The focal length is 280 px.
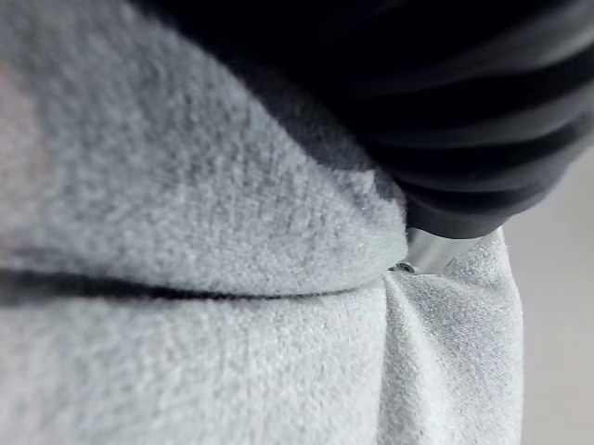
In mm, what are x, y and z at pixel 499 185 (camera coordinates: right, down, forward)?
(42, -10, 60)

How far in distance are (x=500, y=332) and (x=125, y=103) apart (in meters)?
0.118

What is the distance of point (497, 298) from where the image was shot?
101 millimetres

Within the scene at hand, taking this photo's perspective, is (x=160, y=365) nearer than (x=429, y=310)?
Yes

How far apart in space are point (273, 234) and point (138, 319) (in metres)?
0.026

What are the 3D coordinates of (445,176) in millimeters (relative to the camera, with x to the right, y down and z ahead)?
(31, -12, 62)

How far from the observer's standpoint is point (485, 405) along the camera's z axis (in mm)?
86

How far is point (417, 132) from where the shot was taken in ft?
0.182

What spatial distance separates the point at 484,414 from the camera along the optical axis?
0.279ft

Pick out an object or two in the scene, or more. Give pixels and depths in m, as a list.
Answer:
- grey cushion (232,306): 0.055 m

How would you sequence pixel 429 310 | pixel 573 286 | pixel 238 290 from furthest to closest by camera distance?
pixel 573 286, pixel 429 310, pixel 238 290

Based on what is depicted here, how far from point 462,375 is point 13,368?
0.104 meters

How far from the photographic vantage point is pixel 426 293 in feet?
0.335

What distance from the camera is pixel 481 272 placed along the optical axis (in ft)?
0.342

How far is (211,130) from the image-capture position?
43 millimetres

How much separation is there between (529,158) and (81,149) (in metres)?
0.075

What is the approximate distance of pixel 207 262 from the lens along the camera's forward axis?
0.157 feet

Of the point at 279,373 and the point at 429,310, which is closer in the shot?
the point at 279,373
